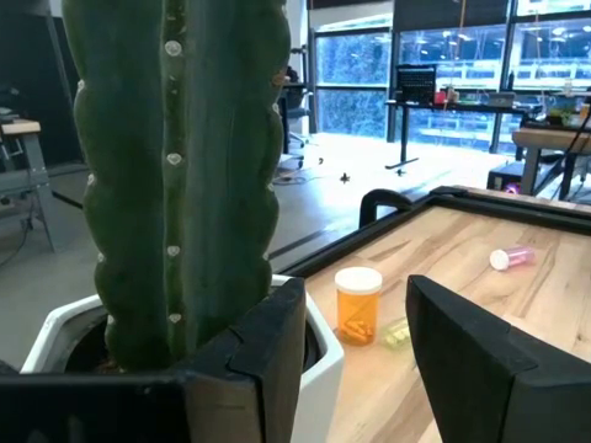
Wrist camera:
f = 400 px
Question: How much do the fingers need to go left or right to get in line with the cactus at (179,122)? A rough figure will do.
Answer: Left 2 in.

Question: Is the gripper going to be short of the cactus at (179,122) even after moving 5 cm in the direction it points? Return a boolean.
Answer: False

